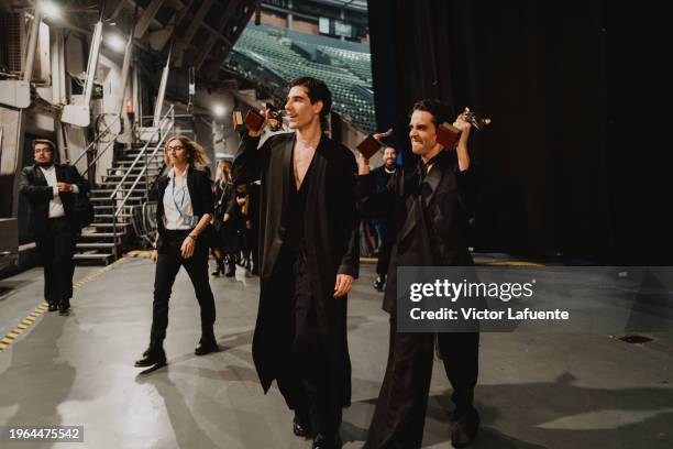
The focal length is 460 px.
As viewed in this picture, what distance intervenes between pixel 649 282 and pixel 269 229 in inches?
213

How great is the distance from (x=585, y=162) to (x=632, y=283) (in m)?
1.71

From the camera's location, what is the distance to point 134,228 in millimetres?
10703

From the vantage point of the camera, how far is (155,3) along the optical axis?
1538cm

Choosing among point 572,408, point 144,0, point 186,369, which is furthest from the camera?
point 144,0

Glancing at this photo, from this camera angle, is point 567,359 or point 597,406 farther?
point 567,359

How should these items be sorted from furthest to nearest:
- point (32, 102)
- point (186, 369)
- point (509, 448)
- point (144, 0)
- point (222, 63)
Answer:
point (222, 63)
point (144, 0)
point (32, 102)
point (186, 369)
point (509, 448)

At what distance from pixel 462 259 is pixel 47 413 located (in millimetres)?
2607

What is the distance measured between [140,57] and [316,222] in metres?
16.7

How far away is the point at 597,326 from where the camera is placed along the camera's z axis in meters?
4.53

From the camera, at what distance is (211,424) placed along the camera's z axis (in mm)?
2645

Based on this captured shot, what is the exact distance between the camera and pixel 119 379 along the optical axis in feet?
11.0

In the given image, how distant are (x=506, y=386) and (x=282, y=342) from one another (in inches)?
66.3

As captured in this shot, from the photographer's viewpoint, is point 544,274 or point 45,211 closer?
point 45,211

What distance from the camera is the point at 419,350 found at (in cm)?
213

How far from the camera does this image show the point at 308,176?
235 centimetres

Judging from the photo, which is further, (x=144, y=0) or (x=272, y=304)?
(x=144, y=0)

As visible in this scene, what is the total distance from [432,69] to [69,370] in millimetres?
7063

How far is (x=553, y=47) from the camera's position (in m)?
6.74

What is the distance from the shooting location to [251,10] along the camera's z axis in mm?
24219

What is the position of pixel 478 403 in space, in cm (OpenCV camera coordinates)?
(89, 112, 290)

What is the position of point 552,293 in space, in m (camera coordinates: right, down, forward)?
(2.68, 0.85, 5.75)

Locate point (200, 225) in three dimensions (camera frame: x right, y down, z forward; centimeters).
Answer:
(-110, 0, 376)
